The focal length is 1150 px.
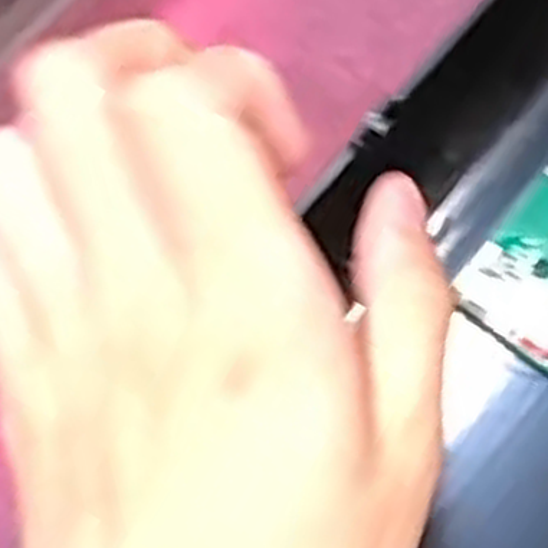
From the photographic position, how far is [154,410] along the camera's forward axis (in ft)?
0.673

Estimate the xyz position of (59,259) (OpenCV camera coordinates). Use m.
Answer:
(-0.038, -0.002, 0.213)

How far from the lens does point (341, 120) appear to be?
328 millimetres

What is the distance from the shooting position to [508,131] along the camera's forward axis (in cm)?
31.6

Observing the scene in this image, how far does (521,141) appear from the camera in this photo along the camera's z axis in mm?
315

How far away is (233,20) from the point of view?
337 mm

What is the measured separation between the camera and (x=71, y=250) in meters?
0.212

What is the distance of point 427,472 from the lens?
0.719ft

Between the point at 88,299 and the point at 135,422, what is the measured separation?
0.024 meters

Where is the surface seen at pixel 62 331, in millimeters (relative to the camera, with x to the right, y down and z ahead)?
(-38, 11, 215)

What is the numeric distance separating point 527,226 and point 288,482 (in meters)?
0.133

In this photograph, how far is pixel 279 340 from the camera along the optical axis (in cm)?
19.9

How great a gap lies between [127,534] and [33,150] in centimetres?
7.0

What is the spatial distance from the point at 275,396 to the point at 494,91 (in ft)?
0.492

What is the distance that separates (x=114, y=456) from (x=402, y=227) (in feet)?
0.231

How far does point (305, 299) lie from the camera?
200 mm

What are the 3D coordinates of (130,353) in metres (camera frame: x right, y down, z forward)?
(-0.025, 0.014, 0.208)

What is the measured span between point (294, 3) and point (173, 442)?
0.573ft
